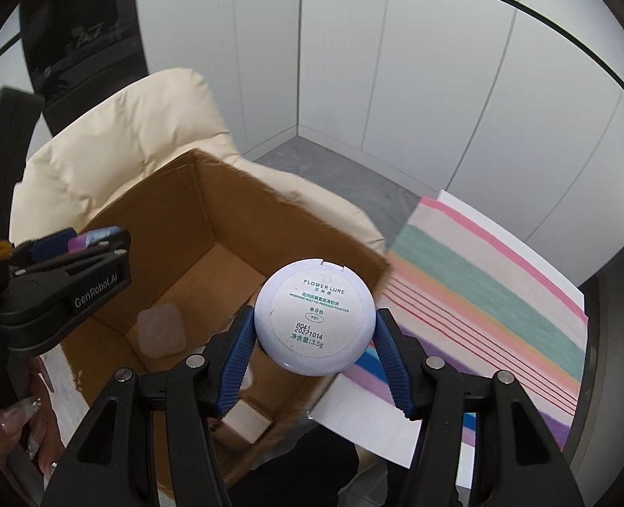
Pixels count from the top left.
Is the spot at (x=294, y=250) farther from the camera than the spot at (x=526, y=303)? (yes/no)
No.

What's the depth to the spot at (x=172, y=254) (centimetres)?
Roughly 38 centimetres.

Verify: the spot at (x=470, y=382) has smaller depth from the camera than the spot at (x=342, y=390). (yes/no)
Yes.

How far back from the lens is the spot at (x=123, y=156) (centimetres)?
Roughly 35 centimetres.

